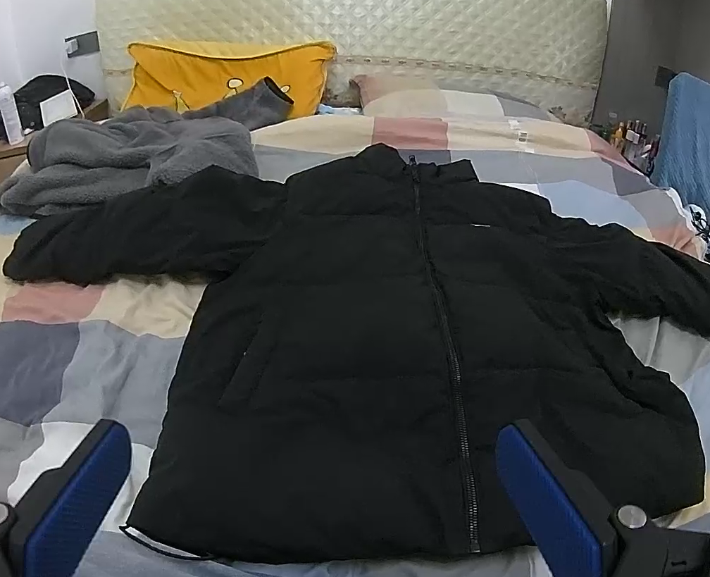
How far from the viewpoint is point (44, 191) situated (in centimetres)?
68.4

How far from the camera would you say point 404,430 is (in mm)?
356

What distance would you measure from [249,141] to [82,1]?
108.7 cm

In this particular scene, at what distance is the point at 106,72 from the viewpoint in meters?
1.180

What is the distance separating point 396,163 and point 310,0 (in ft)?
2.576

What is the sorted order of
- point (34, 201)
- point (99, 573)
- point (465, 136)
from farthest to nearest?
1. point (465, 136)
2. point (34, 201)
3. point (99, 573)

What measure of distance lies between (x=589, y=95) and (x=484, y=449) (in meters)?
1.468

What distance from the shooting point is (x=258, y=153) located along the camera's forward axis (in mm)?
878

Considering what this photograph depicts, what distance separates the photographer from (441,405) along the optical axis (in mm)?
373

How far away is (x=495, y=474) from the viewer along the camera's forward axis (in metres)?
0.322

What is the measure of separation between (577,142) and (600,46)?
0.547 m

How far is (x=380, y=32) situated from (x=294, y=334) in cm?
112.6

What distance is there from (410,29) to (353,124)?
0.524 metres

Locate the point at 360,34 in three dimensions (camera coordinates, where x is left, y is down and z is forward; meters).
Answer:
(-0.036, -0.787, 1.183)

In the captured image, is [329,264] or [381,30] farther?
[381,30]

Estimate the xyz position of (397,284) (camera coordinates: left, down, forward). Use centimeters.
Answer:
(-5.0, -0.4, 50.6)

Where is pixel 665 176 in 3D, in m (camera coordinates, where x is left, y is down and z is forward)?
(-0.946, -0.336, 1.029)

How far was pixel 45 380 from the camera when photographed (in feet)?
1.370

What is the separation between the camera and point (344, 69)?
124.4 centimetres

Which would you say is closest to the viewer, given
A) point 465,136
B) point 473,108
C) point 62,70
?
point 465,136

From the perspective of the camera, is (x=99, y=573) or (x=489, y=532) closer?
(x=99, y=573)

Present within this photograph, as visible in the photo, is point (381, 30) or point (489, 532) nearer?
point (489, 532)

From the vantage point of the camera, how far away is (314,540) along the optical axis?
28.2cm
